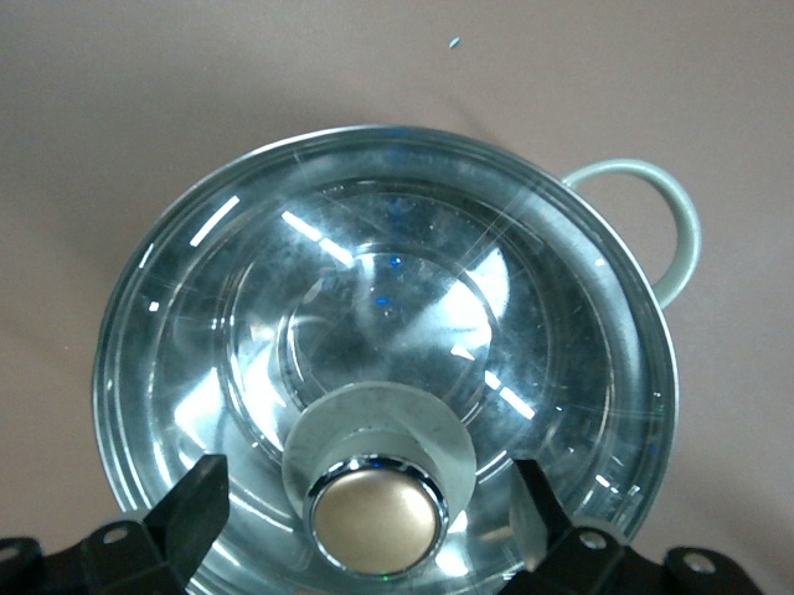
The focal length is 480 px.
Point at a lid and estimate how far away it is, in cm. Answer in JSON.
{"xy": [414, 259], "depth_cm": 27.9}
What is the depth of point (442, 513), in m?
0.148
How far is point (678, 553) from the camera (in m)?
0.100
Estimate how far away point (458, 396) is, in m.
0.300
